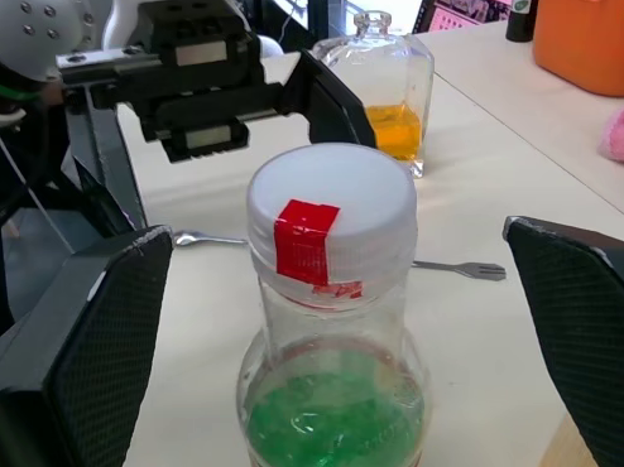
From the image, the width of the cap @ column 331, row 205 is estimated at 3 cm.
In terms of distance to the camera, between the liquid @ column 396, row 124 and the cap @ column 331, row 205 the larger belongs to the liquid.
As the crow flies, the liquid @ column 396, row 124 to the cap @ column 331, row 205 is 33 cm.
